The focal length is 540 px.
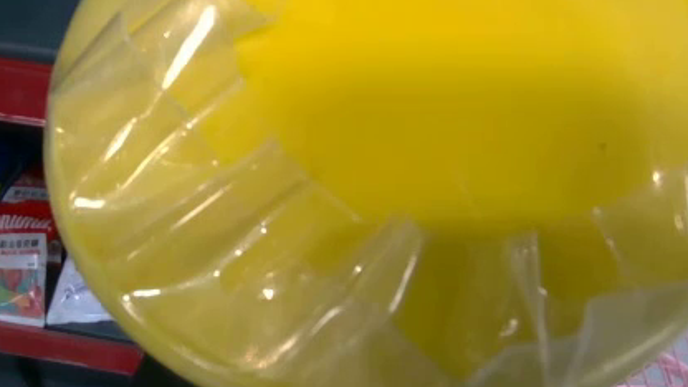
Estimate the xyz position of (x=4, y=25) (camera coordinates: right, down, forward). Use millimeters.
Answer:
(-229, -113, 355)

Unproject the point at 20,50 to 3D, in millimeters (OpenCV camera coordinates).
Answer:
(-208, -92, 338)

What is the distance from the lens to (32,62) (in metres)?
0.334

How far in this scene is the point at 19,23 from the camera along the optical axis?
0.358 metres

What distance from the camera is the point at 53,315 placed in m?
0.650

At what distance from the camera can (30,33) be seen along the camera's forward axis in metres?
0.350

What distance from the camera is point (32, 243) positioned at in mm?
674

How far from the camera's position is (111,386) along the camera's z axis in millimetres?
978

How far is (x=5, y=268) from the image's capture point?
662 mm

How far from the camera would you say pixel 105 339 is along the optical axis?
0.647 metres

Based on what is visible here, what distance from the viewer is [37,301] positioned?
25.67 inches

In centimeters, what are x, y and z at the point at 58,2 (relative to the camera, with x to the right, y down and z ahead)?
(-20.5, -13.7, 38.1)
